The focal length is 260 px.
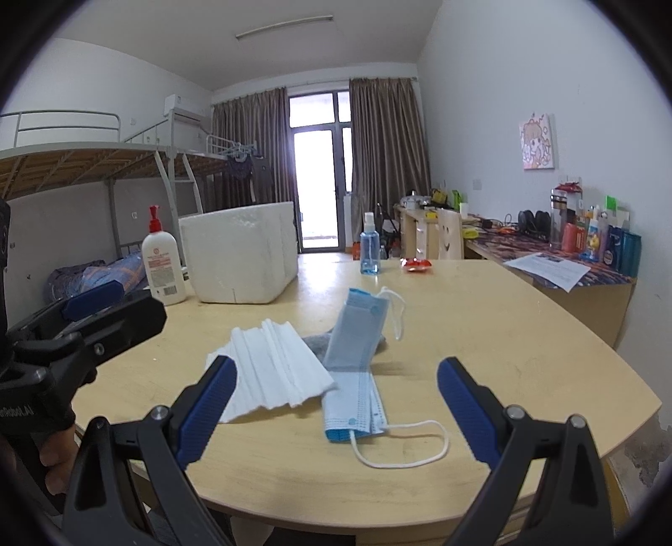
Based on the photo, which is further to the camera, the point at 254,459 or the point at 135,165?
the point at 135,165

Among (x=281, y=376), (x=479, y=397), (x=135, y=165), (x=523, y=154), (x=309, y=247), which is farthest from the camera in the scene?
(x=309, y=247)

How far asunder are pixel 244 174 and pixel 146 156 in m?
1.392

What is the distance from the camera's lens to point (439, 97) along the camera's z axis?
223.1 cm

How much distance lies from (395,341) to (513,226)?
1.225 metres

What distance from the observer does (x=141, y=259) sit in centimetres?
131.2

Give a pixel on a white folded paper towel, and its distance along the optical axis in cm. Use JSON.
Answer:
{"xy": [273, 366], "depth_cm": 22.8}

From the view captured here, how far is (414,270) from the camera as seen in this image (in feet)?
1.783

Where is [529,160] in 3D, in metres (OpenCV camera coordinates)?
(1.073, -0.702, 1.002)

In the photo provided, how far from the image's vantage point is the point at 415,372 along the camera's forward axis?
0.237 m

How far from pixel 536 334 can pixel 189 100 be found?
4.208m

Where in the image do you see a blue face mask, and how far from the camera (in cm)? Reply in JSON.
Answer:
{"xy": [355, 366], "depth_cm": 24.2}

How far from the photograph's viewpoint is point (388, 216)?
3222mm

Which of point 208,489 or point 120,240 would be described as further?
point 120,240

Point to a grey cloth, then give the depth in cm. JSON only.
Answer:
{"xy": [317, 342], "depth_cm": 26.9}

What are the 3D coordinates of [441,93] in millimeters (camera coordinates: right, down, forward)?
(1190, -2184, 2126)

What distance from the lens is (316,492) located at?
0.410 ft

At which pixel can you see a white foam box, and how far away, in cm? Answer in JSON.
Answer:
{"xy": [242, 252], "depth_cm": 38.7}

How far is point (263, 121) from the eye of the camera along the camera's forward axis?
3234 mm

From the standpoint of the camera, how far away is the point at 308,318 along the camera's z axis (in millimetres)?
364

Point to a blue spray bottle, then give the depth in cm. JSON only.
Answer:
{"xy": [370, 246], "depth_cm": 52.3}

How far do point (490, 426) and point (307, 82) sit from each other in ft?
14.255

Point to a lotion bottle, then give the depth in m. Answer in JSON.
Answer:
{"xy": [162, 263], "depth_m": 0.403}
